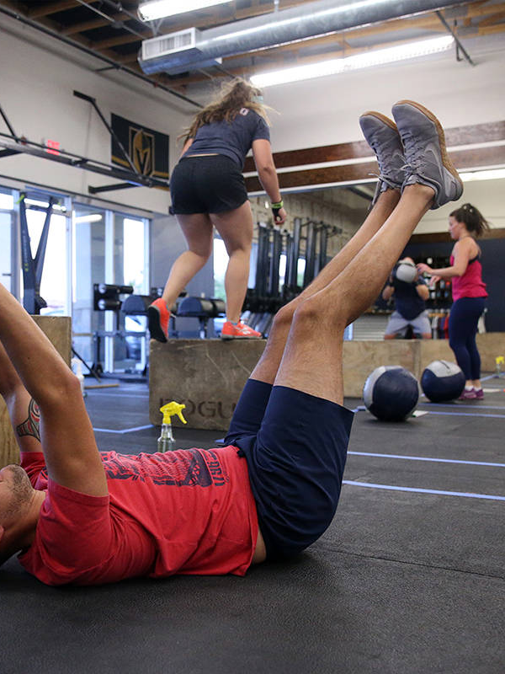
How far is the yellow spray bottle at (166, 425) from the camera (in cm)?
286.1
